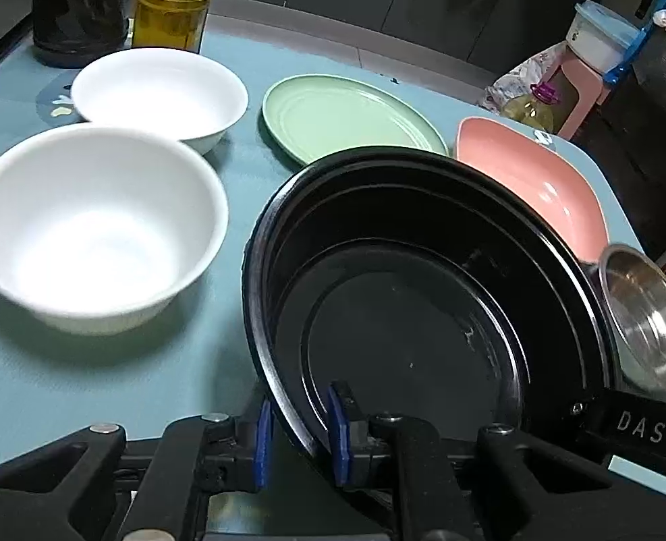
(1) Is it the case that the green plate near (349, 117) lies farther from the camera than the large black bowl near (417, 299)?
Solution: yes
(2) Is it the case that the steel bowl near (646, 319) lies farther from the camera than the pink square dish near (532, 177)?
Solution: no
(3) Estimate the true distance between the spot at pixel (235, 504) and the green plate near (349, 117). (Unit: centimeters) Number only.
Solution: 28.8
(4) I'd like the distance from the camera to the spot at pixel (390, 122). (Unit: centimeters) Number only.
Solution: 38.4
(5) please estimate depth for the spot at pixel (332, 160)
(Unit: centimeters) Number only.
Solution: 19.3
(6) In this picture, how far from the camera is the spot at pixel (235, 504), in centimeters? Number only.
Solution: 17.9
